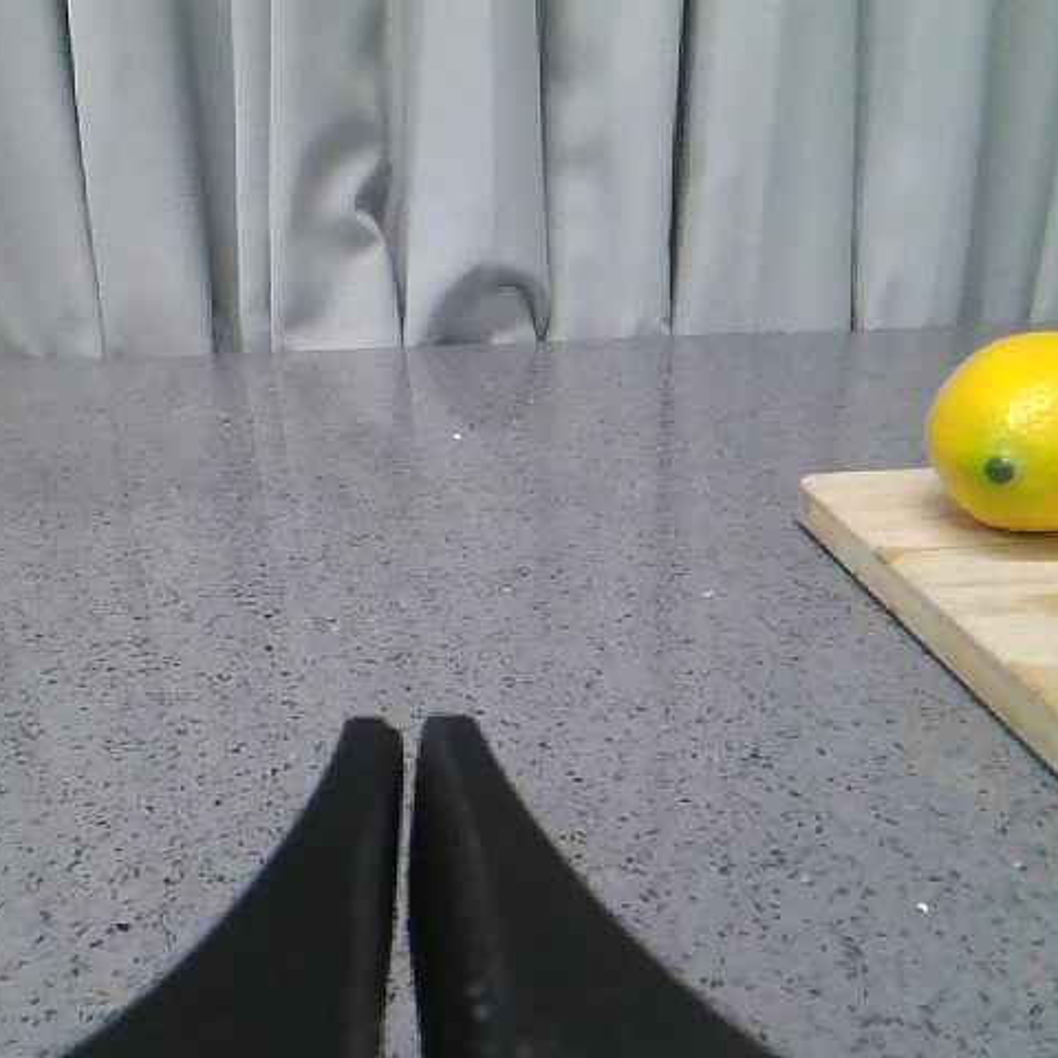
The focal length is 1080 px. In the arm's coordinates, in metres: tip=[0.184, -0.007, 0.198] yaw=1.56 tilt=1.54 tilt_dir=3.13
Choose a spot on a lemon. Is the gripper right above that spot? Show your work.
Lemon: at (1026, 430)
Going straight down, the gripper lands: below the picture
Error right in the picture: about 0.188 m
Error up in the picture: about 0.210 m
Picture right, in the arm's axes = (cos(yaw), sin(yaw)) = (cos(1.56), sin(1.56)) = (0.011, 1.000)
Picture up, in the arm's axes = (-sin(yaw), cos(yaw)) = (-1.000, 0.011)
Move = error right * picture right + error up * picture up = 0.188 * (0.011, 1.000) + 0.210 * (-1.000, 0.011) = (-0.208, 0.190) m
New position = tip + move = (0.184, -0.007) + (-0.208, 0.190) = (-0.024, 0.183) m
Distance to move = sqrt((-0.208)^2 + 0.190^2) = 0.282 m
Lined up (within 0.02 m)? 0.282 >= 0.02, so no
